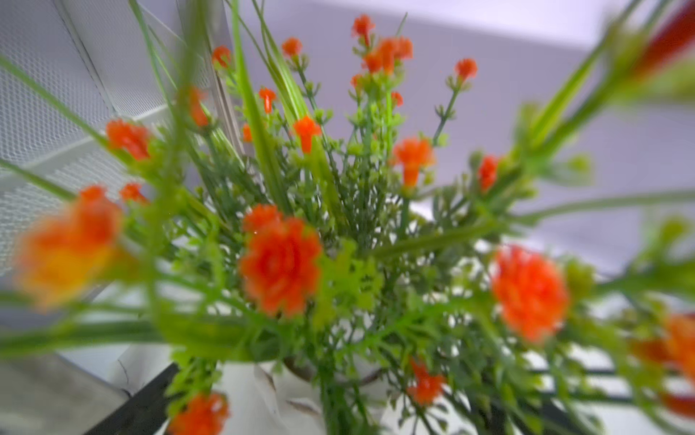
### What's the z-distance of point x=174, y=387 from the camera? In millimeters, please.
67 millimeters

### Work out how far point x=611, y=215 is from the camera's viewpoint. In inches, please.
12.6 inches

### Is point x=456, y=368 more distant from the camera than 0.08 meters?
No

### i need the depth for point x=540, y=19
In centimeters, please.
23.7 centimeters

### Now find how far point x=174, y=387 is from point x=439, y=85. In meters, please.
0.340 meters

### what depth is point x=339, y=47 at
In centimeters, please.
29.8 centimeters

